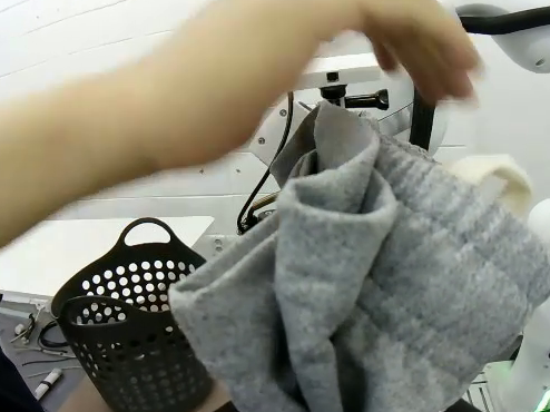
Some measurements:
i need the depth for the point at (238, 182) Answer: around 5.9 ft
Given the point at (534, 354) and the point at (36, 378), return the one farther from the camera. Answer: the point at (36, 378)
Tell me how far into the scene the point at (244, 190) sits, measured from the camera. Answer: around 5.9 ft
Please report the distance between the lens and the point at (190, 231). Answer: around 4.2 ft
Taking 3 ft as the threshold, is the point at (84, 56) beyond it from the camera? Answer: yep
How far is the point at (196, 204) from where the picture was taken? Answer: around 6.1 ft
